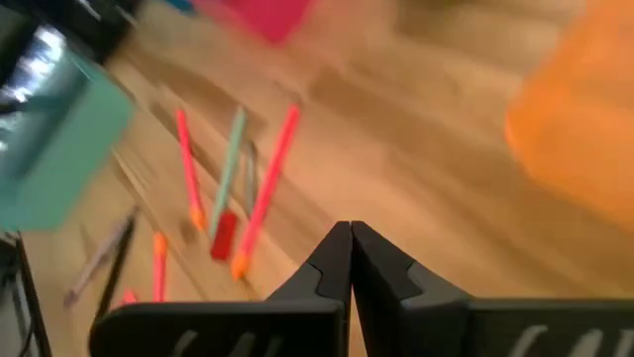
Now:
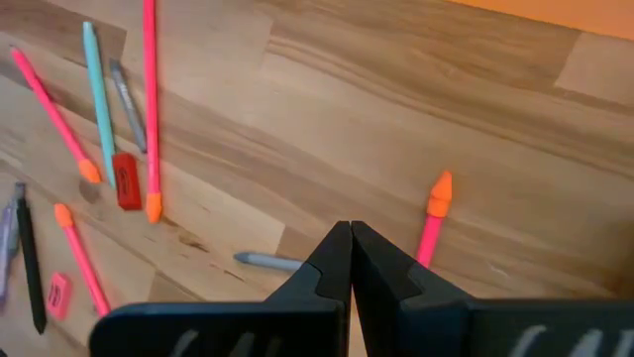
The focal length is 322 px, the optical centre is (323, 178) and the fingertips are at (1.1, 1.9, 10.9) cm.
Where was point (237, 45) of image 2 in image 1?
[354, 159]
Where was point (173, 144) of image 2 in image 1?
[275, 218]
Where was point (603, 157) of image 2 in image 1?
out of view
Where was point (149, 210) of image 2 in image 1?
[233, 265]
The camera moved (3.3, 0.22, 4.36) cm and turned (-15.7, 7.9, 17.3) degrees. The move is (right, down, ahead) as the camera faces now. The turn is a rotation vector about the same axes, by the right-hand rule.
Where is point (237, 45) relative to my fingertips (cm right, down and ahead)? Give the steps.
Match in image 1: (354, 159)
Lens distortion: small
Without the rotation = (354, 159) rotated by (15.7, -7.9, -17.3) degrees = (289, 66)
Shift in x = 289 - 237 = 52 px
Pixels from centre = 289 - 323 = -34 px
Depth = (focal length × move right - pixels from centre × move ahead) / shift = (322 × 3.3 - (-34) × 4.36) / 52 = (1062.6 - (-148.24)) / 52 = 1210.84 / 52 = 23.3 cm
Right of the camera = (x - centre x) × depth / focal length = (237 - 323) × 23.3 / 322 = -6.2 cm
Down from the camera = (y - centre y) × depth / focal length = (45 - 178) × 23.3 / 322 = -9.6 cm
Offset = (right, down, depth) - fingertips = (-6.2, -9.6, 23.3) - (1.1, 1.9, 10.9) = (-7.3, -11.5, 12.4) cm
If I closed now, would that point be between the fingertips? no
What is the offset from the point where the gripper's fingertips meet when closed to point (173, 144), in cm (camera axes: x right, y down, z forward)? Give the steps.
Match in image 1: (275, 218)
Lens distortion: small
Without the rotation = (275, 218) rotated by (15.7, -7.9, -17.3) degrees = (230, 150)
Shift in x = 230 - 173 = 57 px
Pixels from centre = 230 - 323 = -93 px
Depth = (focal length × move right - pixels from centre × move ahead) / shift = (322 × 3.3 - (-93) × 4.36) / 57 = (1062.6 - (-405.48)) / 57 = 1468.08 / 57 = 25.8 cm
Right of the camera = (x - centre x) × depth / focal length = (173 - 323) × 25.8 / 322 = -12.0 cm
Down from the camera = (y - centre y) × depth / focal length = (144 - 178) × 25.8 / 322 = -2.7 cm
Offset = (right, down, depth) - fingertips = (-12.0, -2.7, 25.8) - (1.1, 1.9, 10.9) = (-13.1, -4.6, 14.9) cm
If I closed now, would that point be between the fingertips? no
